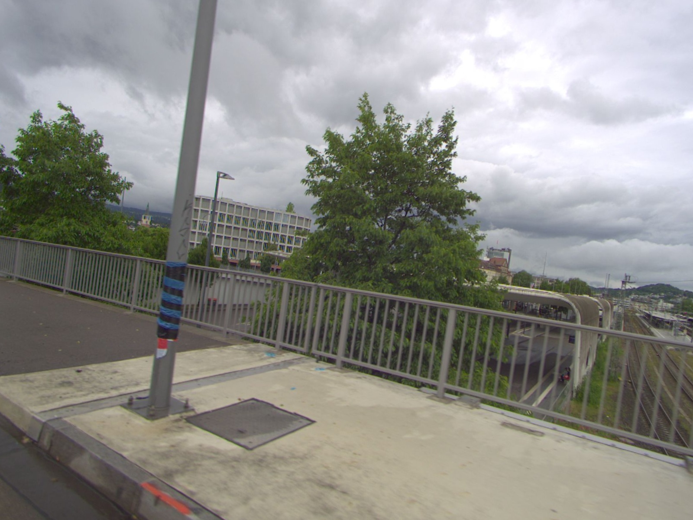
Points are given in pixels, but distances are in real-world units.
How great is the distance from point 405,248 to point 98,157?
995 centimetres

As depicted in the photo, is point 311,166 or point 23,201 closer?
point 311,166

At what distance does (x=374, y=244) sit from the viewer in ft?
33.3

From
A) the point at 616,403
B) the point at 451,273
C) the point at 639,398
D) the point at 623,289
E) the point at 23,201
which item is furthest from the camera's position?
the point at 623,289

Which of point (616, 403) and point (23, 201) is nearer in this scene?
point (23, 201)

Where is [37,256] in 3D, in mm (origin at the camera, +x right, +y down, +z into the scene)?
(-7128, -79, 10178)

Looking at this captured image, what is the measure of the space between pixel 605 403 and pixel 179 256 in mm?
39327

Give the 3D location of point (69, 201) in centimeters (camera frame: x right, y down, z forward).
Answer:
(-773, -157, 1232)

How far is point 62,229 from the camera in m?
11.8

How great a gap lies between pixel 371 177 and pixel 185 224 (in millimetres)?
7712

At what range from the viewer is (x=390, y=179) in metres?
11.2

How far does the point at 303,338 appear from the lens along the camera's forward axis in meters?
10.4

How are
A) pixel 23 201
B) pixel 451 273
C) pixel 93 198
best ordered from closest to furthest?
pixel 451 273 → pixel 23 201 → pixel 93 198

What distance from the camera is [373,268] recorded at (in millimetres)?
10126

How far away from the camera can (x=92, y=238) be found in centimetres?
1284

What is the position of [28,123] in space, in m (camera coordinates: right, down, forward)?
(-9.00, -3.73, 12.59)

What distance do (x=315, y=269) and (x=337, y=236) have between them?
6.16ft

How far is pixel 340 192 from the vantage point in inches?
417

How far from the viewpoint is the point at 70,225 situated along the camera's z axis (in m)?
12.5

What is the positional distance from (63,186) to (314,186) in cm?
741

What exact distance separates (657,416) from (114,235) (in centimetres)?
3908

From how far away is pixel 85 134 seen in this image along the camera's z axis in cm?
1371

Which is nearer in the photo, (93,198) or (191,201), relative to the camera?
(191,201)
